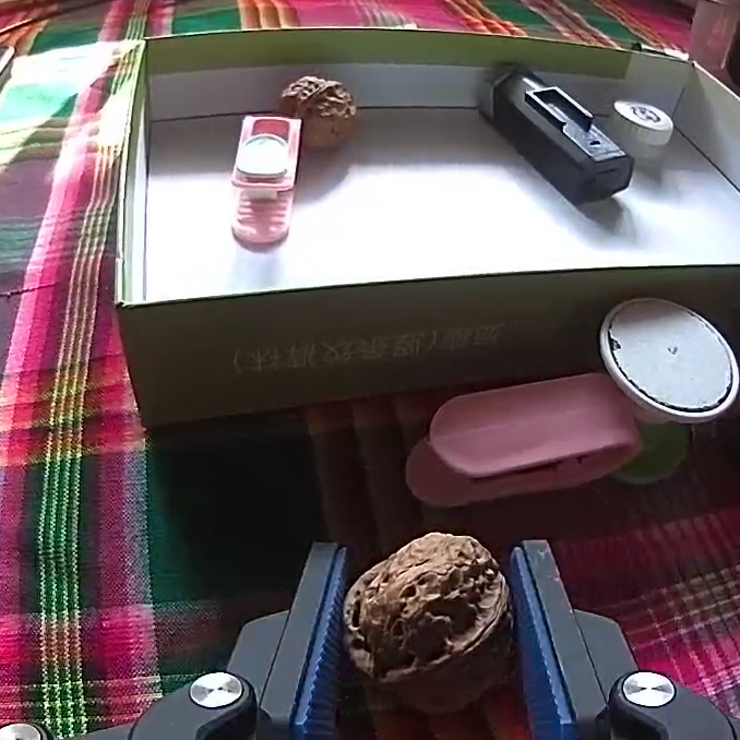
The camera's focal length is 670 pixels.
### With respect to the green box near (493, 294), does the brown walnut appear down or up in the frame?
down

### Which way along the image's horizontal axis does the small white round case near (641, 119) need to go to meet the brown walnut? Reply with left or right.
left

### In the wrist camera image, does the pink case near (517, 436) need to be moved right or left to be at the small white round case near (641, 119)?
right

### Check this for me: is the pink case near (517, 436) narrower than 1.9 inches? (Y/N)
Y

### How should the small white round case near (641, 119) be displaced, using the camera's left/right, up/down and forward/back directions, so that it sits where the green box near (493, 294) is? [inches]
3 left, then 4 down, then 4 back

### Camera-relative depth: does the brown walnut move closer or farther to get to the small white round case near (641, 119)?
farther

